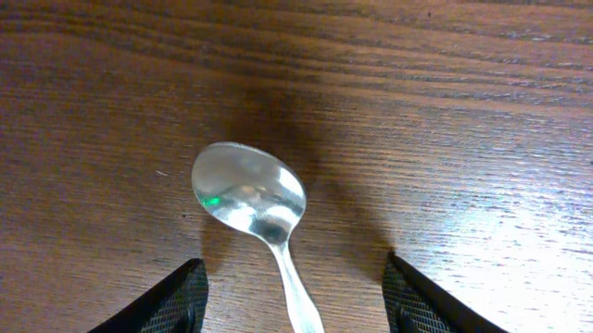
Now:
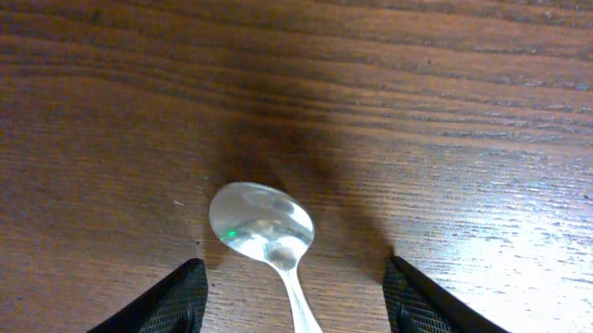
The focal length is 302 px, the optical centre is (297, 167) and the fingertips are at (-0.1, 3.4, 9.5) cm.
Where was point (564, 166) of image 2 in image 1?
[571, 129]
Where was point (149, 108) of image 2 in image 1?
[126, 69]
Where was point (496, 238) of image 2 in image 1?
[496, 207]
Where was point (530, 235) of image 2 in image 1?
[532, 204]
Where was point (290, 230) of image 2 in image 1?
[278, 197]
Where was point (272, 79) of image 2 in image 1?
[259, 35]
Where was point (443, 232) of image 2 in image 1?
[441, 202]
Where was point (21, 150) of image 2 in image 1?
out of view
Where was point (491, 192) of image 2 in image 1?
[493, 159]
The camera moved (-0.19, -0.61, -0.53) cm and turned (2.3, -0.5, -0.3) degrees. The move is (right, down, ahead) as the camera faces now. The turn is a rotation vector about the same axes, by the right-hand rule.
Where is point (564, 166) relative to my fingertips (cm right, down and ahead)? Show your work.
Same point in image 1: (571, 129)
Lens distortion: small
Corrected for the turn = (571, 129) rotated by (-2.3, 0.5, 0.3) degrees = (575, 142)
Disparity in y = 142 - 166 = -24 px
Pixels from centre = 142 - 167 = -25 px
Depth = (focal length * move down - pixels from centre * move ahead) / disparity = (302 * (-0.61) - (-25) * (-0.53)) / (-24) = (-184.22 - 13.25) / (-24) = -197.47 / (-24) = 8.2 cm
Right of the camera = (x - centre x) * depth / focal length = (564 - 297) * 8.2 / 302 = 7.2 cm
Down from the camera = (y - centre y) * depth / focal length = (166 - 167) * 8.2 / 302 = 0.0 cm
Offset = (right, down, depth) - fingertips = (7.2, 0.0, 8.2) - (-0.1, 3.4, 9.5) = (7.3, -3.4, -1.3) cm
Would closing now pinch that exact spot? no
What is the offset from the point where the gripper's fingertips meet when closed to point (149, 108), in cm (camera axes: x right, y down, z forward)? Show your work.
Same point in image 1: (126, 69)
Lens distortion: small
Corrected for the turn = (126, 69) rotated by (-2.3, 0.5, 0.3) degrees = (132, 82)
Disparity in y = 82 - 108 = -26 px
Pixels from centre = 82 - 167 = -85 px
Depth = (focal length * move down - pixels from centre * move ahead) / disparity = (302 * (-0.61) - (-85) * (-0.53)) / (-26) = (-184.22 - 45.05) / (-26) = -229.27 / (-26) = 8.8 cm
Right of the camera = (x - centre x) * depth / focal length = (149 - 297) * 8.8 / 302 = -4.3 cm
Down from the camera = (y - centre y) * depth / focal length = (108 - 167) * 8.8 / 302 = -1.7 cm
Offset = (right, down, depth) - fingertips = (-4.3, -1.7, 8.8) - (-0.1, 3.4, 9.5) = (-4.2, -5.1, -0.7) cm
Would closing now pinch that exact spot? no
